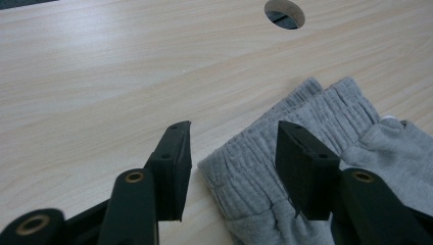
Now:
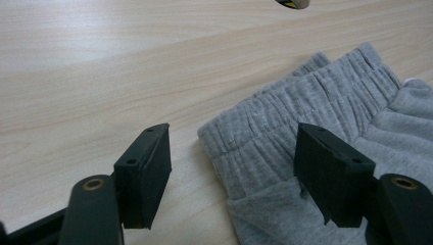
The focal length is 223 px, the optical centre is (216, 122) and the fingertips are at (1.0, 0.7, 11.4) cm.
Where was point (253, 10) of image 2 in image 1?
[252, 35]
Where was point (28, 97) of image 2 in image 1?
[64, 135]
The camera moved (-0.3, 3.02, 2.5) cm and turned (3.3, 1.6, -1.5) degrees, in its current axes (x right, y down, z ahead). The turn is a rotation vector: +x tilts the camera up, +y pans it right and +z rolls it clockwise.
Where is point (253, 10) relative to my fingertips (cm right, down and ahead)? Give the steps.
Match in image 1: (252, 35)
Lens distortion: small
With the camera's turn undone = (252, 35) rotated by (-3.3, -1.6, 1.5) degrees = (247, 51)
Shift in y = 51 - 10 = 41 px
Pixels from centre = 51 - 122 = -71 px
Depth = (focal length × move down - pixels from centre × move ahead) / shift = (223 × 3.02 - (-71) × 2.5) / 41 = (673.46 - (-177.5)) / 41 = 850.96 / 41 = 20.8 cm
Right of the camera ≈ 3.5 cm
Down from the camera ≈ -10.6 cm
Offset = (right, down, depth) - fingertips = (3.5, -10.6, 20.8) - (1.0, 0.7, 11.4) = (2.5, -11.3, 9.4) cm
Between the fingers? no
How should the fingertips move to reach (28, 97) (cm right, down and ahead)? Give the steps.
Match in image 1: (64, 135)
Lens distortion: small
With the camera's turn undone = (64, 135) rotated by (-3.3, -1.6, 1.5) degrees = (54, 144)
Shift in y = 144 - 97 = 47 px
Pixels from centre = 144 - 122 = 22 px
Depth = (focal length × move down - pixels from centre × move ahead) / shift = (223 × 3.02 - 22 × 2.5) / 47 = (673.46 - 55) / 47 = 618.46 / 47 = 13.2 cm
Right of the camera ≈ -11.3 cm
Down from the camera ≈ -1.5 cm
Offset = (right, down, depth) - fingertips = (-11.3, -1.5, 13.2) - (1.0, 0.7, 11.4) = (-12.3, -2.2, 1.8) cm
Between the fingers? no
